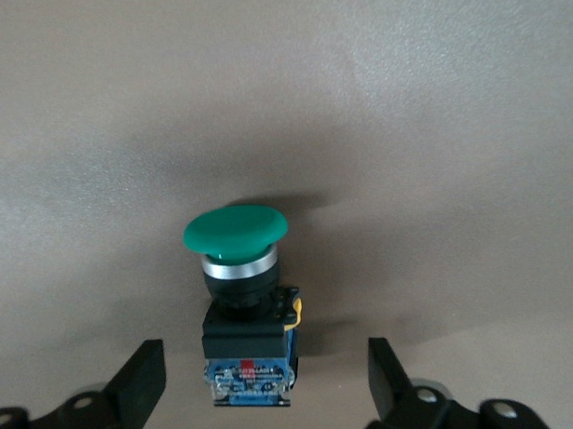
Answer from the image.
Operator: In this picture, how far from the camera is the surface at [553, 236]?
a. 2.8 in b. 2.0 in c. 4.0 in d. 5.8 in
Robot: d
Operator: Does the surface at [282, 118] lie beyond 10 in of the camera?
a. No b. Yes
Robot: a
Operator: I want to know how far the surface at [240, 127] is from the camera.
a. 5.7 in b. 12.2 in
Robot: a
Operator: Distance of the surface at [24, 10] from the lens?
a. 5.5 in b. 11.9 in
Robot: a
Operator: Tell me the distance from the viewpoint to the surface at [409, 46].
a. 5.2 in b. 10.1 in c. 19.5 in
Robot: a
